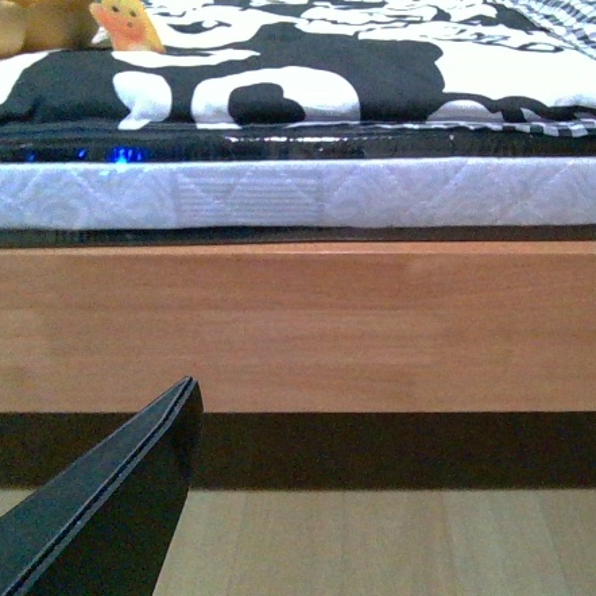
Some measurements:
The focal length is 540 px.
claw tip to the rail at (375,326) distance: 32 centimeters.
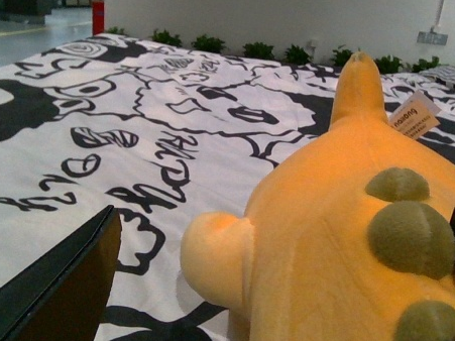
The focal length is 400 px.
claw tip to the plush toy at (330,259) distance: 2 centimeters.
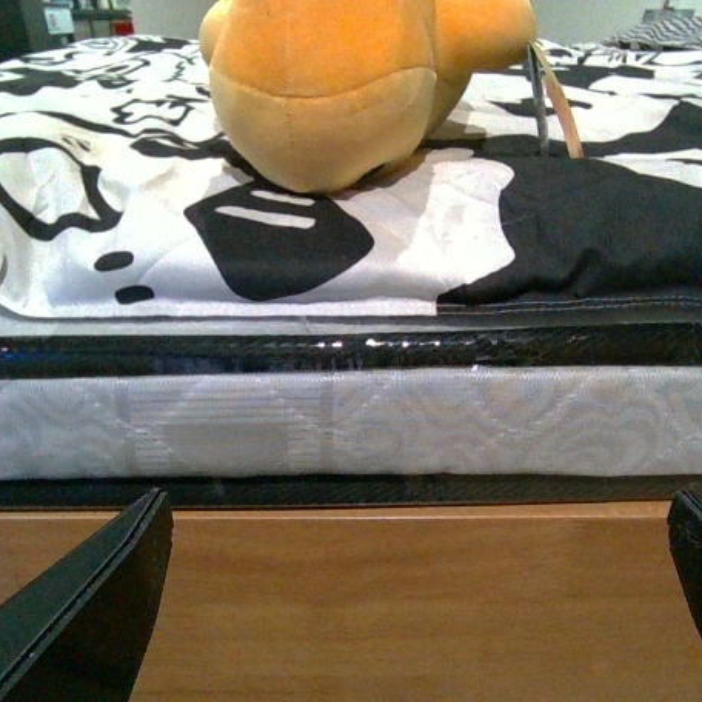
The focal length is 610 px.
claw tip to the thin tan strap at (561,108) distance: 30 centimeters.
